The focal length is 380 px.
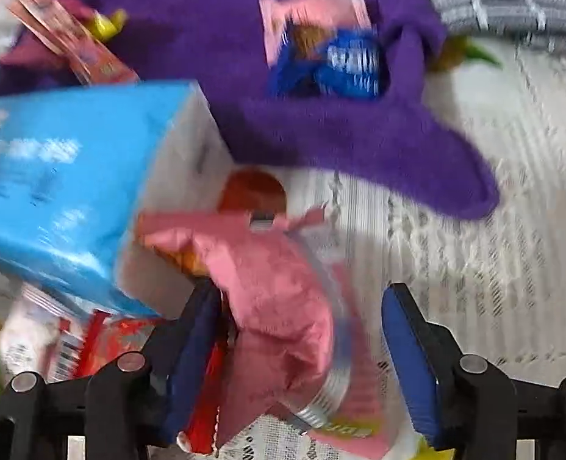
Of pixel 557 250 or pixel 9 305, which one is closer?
pixel 557 250

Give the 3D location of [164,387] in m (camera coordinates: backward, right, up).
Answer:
(-0.074, -0.026, -0.034)

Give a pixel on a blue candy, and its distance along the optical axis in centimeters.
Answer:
[342, 64], 18.2 centimeters

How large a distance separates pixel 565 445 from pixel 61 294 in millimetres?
202

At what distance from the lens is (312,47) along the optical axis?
7.42 inches

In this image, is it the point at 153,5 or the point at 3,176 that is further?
the point at 153,5

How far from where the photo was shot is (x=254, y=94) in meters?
0.205

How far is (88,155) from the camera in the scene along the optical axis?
0.420 ft

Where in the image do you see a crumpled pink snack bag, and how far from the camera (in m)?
(287, 317), 0.105 m

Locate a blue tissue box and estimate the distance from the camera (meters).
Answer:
(68, 183), 0.124 meters

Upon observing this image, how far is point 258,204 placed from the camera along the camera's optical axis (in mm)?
176

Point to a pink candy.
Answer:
(311,15)

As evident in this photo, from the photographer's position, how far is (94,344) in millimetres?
133

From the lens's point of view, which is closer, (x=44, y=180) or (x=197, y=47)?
(x=44, y=180)

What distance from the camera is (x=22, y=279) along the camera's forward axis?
0.589ft

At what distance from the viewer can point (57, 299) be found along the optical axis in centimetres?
16.3

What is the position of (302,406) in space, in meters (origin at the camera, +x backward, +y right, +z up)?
(-0.101, 0.005, -0.051)

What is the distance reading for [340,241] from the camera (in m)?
0.161

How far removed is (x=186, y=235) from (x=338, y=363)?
6.0 cm

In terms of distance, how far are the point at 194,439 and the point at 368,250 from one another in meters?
0.102

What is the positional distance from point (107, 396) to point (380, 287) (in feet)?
0.370

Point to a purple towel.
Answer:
[293, 97]
